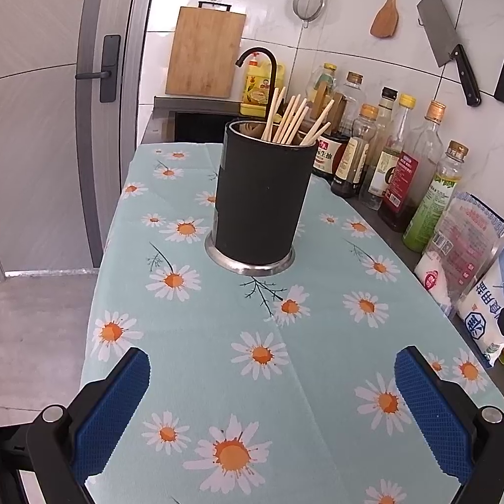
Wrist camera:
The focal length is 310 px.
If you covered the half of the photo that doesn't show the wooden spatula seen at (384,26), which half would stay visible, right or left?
Right
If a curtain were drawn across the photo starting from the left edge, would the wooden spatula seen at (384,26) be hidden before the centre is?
No
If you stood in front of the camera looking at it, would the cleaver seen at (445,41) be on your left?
Yes
